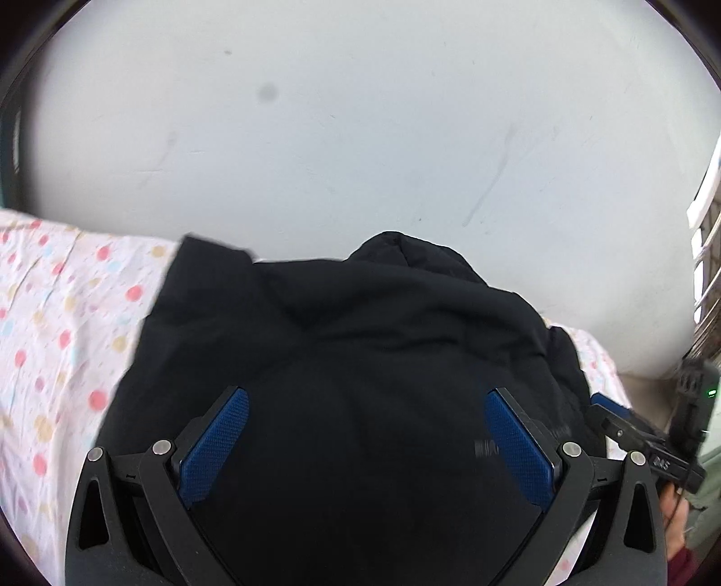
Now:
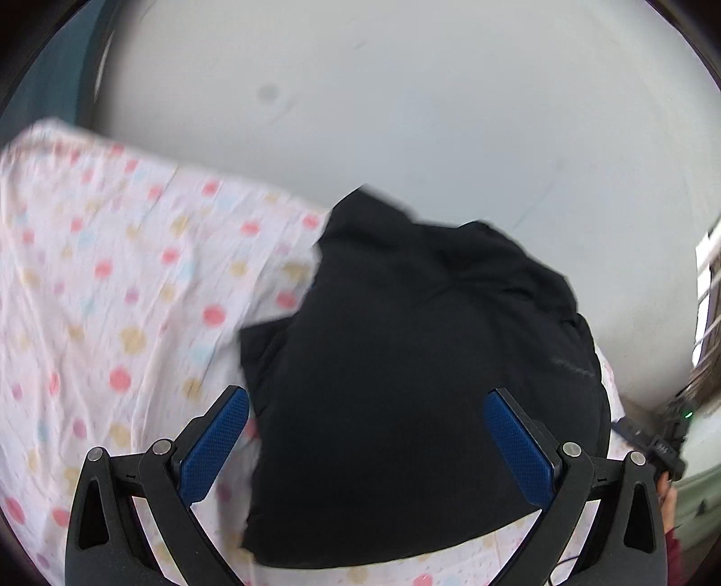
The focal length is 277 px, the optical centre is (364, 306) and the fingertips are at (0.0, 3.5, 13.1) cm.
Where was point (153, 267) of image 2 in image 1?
[53, 353]
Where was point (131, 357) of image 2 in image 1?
[44, 444]
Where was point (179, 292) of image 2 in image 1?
[67, 378]
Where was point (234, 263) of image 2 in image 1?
[116, 338]
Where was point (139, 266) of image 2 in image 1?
[43, 353]
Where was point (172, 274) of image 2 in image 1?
[66, 358]
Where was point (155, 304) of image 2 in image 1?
[55, 391]
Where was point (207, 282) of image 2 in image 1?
[93, 362]
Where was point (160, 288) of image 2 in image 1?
[58, 374]
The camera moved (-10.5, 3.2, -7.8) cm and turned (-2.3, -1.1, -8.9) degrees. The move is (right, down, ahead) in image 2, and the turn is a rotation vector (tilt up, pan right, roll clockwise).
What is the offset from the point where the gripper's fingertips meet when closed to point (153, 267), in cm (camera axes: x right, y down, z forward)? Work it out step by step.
Same point in image 1: (53, 353)
Lens distortion: too large to triangulate
Estimated depth ≈ 22.7 cm
Right of the camera ≈ -22.1 cm
Down from the camera ≈ -4.1 cm
From the fingertips = (right, down, depth) - fingertips = (-22.1, -4.1, 22.7) - (0.0, 3.5, 13.1) = (-22.1, -7.6, 9.6) cm
Is that point where the fingertips would close? no
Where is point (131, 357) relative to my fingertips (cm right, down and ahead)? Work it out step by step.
Same point in image 1: (44, 444)
Lens distortion: too large to triangulate
Estimated depth ≈ 17.6 cm
Right of the camera ≈ -20.5 cm
Down from the camera ≈ 4.4 cm
From the fingertips = (right, down, depth) - fingertips = (-20.5, 4.4, 17.6) - (0.0, 3.5, 13.1) = (-20.5, 0.9, 4.5) cm
Is that point where the fingertips would close? no
